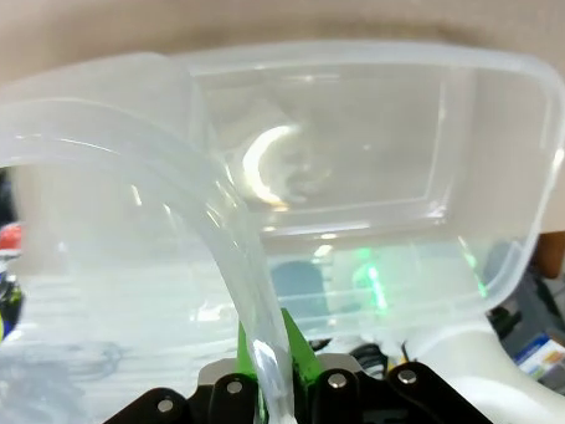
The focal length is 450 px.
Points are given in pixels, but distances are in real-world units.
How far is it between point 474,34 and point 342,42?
10.6cm

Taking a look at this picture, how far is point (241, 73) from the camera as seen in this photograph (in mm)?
313

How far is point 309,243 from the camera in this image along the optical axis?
39.9 cm

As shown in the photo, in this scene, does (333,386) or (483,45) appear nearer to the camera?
(333,386)

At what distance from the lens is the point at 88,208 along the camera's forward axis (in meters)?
0.349

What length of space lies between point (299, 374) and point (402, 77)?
0.880 feet

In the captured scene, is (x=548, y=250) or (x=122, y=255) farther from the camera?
(x=548, y=250)

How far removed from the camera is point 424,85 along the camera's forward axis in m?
0.328

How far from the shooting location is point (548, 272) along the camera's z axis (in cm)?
151.9

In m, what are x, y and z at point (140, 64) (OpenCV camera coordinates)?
(-0.099, -0.105, 0.295)

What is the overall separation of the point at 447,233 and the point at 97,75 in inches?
13.04

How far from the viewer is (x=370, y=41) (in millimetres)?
306

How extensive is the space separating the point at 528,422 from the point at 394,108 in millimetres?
343

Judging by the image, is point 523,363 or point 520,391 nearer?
point 520,391

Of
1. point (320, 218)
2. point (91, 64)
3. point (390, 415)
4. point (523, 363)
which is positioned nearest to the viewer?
point (390, 415)

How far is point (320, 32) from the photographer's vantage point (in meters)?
0.300

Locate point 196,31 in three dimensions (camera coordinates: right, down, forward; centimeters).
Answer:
(-5.8, -12.5, 29.2)

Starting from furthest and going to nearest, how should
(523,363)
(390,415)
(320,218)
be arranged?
(523,363) → (320,218) → (390,415)

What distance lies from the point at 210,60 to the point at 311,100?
80 mm

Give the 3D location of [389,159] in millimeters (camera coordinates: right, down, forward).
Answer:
(88, -43, 362)

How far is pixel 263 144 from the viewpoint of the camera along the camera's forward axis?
0.346 metres

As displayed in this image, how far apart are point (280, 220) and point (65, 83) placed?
0.678 ft

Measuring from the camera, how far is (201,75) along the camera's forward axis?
301mm
